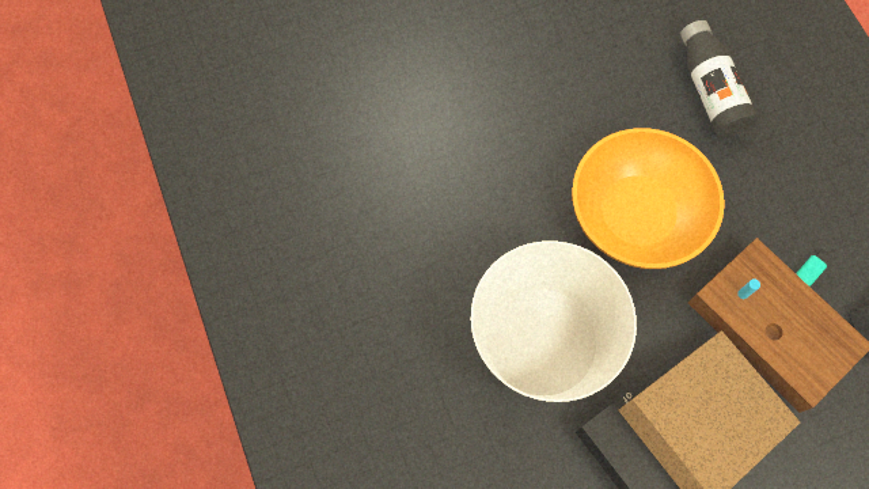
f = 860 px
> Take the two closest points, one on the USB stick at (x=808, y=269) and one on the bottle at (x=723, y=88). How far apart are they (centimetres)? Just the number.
14.4
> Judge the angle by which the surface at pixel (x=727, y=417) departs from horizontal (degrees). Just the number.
21
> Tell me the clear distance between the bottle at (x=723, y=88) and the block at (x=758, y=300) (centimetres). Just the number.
12.1
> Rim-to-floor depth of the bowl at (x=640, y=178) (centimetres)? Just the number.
3.6
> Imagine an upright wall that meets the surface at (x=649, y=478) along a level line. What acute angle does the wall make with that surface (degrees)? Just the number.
90
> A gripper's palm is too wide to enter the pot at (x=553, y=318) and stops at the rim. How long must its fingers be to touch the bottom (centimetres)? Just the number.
8.4
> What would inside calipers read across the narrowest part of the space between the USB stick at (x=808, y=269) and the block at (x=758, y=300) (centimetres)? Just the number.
1.0
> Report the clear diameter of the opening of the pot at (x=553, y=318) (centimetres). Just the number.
14.1
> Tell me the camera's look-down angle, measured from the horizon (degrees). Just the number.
70
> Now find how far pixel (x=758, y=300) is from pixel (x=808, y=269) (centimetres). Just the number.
7.9
